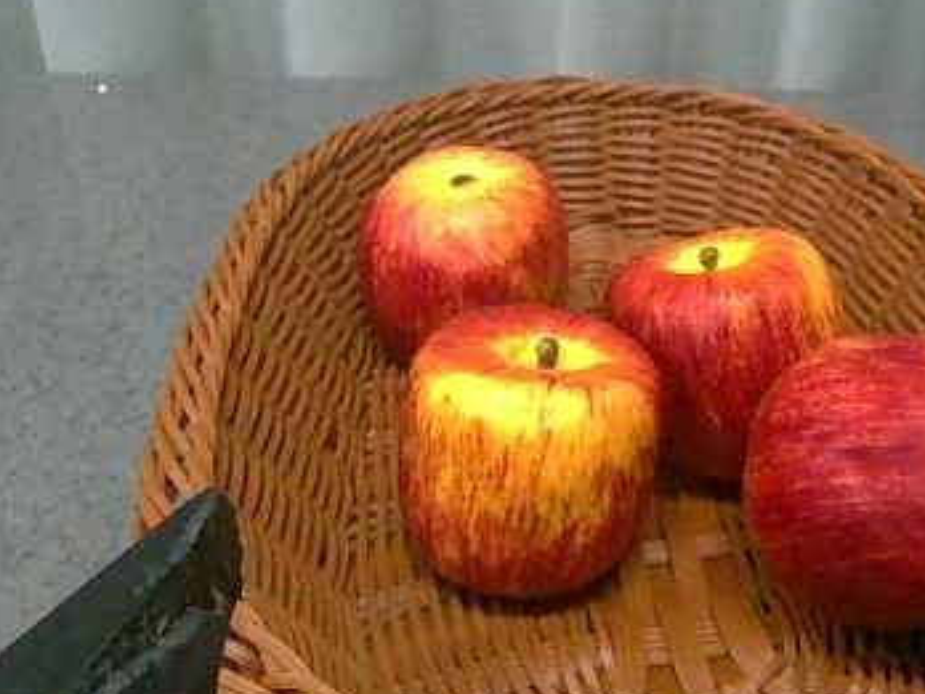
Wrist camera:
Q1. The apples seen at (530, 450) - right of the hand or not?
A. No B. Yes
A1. A

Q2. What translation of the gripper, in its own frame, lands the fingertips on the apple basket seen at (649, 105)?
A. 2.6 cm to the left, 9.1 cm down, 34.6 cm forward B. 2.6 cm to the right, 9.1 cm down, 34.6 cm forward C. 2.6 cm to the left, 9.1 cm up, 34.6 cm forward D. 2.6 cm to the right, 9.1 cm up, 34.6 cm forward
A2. B

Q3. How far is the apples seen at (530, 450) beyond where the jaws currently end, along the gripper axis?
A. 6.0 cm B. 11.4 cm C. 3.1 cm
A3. B

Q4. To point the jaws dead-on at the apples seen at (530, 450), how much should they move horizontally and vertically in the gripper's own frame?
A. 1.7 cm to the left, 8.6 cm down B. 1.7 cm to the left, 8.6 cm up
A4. A

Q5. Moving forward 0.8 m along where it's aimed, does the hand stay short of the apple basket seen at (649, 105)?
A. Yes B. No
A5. B

